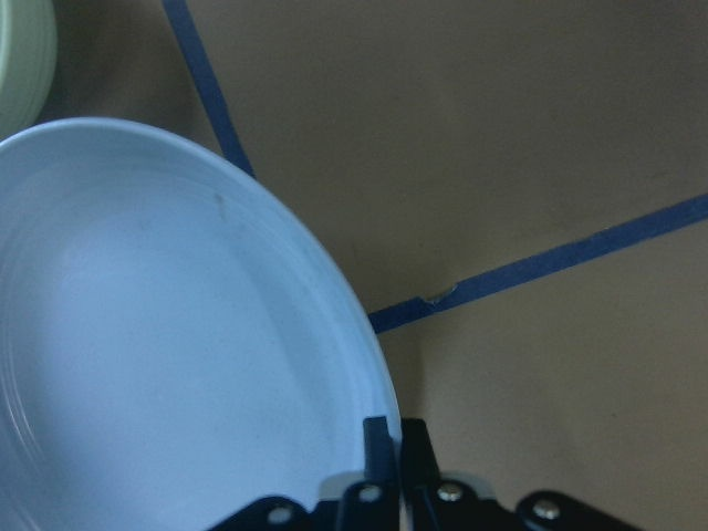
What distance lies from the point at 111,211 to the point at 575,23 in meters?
0.188

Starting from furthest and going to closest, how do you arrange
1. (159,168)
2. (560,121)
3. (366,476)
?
1. (560,121)
2. (159,168)
3. (366,476)

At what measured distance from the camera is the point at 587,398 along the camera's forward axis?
8.66 inches

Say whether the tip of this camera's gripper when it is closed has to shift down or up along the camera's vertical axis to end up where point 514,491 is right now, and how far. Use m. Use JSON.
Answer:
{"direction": "down", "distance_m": 0.043}

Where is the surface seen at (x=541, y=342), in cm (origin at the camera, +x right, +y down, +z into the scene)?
(8.0, 3.2, 22.0)

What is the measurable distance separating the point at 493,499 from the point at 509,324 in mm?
114

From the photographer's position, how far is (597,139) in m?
0.207

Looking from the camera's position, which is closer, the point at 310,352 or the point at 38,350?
the point at 310,352

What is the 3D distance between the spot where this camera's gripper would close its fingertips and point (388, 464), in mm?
33

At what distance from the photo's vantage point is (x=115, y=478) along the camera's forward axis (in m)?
0.194

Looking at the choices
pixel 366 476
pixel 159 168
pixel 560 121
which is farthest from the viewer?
pixel 560 121

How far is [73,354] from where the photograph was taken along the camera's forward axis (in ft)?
0.622

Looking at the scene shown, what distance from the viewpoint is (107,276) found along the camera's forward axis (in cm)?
17.8

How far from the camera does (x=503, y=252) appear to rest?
218 millimetres

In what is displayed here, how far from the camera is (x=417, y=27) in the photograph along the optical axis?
210 mm

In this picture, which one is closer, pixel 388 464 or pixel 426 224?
pixel 388 464

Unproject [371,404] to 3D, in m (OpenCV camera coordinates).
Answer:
(0.005, 0.042, 0.158)

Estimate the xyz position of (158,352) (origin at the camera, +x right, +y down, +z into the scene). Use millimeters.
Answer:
(-70, 30, 182)

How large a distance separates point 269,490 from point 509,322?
0.118m

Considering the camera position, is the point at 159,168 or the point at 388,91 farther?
the point at 388,91

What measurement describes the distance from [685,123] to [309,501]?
0.661 feet

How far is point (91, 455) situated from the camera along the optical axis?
19.5 cm

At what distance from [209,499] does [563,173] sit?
0.615ft

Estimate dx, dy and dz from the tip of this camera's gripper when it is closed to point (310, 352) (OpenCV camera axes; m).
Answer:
(-0.027, -0.030, 0.005)

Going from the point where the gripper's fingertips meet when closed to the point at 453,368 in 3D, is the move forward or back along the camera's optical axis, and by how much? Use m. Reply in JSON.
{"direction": "forward", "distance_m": 0.066}

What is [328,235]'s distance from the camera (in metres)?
0.228

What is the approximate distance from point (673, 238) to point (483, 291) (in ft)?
0.255
